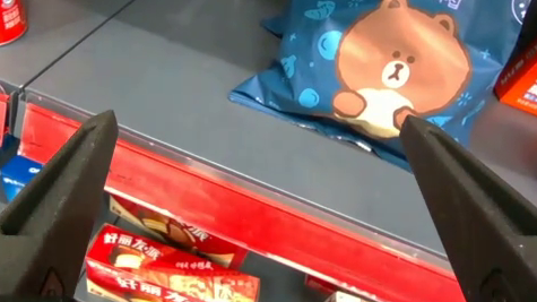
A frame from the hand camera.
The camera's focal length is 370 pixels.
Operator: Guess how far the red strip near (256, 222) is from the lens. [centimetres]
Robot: 26.1 cm
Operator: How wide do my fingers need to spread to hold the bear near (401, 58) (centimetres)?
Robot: 9.5 cm
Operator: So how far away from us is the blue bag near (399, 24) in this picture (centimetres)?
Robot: 26.1 cm
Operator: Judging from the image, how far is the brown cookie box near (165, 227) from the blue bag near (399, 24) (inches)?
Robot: 19.2 in
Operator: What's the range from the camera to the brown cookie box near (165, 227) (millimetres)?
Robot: 621 mm
